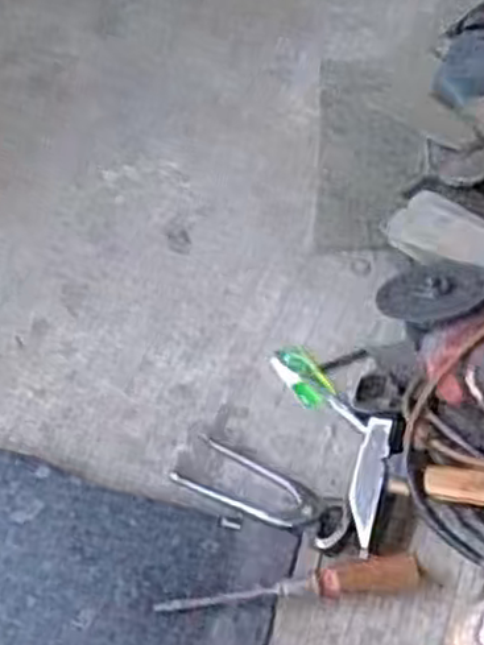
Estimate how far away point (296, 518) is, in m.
0.766
